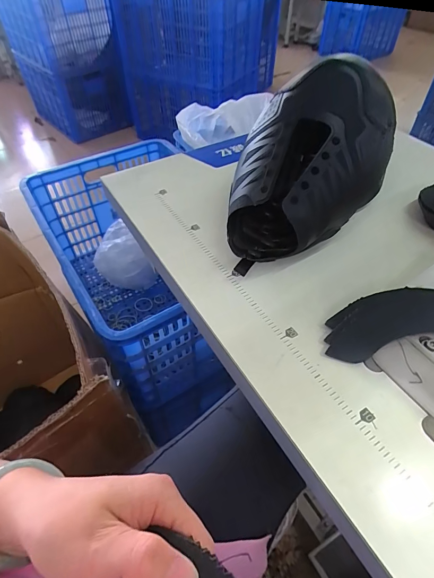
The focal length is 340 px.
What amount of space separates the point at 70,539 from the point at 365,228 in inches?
17.31

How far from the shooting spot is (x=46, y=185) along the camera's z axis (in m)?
0.880

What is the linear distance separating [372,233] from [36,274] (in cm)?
79.4

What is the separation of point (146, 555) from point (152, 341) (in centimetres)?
47.2

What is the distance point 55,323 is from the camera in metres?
0.978

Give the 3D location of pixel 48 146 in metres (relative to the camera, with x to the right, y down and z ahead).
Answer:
(-1.105, -0.935, 2.213)

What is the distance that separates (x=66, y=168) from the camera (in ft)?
2.909

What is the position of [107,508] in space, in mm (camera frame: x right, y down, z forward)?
(-59, 119, 183)

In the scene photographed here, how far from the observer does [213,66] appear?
1.723 meters

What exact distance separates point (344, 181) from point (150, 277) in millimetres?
697

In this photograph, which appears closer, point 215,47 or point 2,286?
point 2,286

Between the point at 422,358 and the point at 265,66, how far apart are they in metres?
2.659

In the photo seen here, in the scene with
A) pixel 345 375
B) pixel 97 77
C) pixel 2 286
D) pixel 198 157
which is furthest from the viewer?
pixel 97 77

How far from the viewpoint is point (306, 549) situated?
82.7 centimetres

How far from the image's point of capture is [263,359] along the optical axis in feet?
1.063

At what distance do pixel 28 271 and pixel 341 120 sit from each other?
2.629ft

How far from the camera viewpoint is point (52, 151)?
2.252 meters

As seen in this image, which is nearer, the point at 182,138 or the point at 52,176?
the point at 52,176

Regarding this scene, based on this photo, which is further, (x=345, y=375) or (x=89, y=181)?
(x=89, y=181)

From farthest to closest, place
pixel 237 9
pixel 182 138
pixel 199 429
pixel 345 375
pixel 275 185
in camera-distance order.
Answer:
1. pixel 237 9
2. pixel 182 138
3. pixel 199 429
4. pixel 275 185
5. pixel 345 375

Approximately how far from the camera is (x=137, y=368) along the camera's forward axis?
634 mm

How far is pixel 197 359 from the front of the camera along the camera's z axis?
76.2 centimetres

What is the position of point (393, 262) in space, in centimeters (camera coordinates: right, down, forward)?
(21.3, -3.2, 40.6)
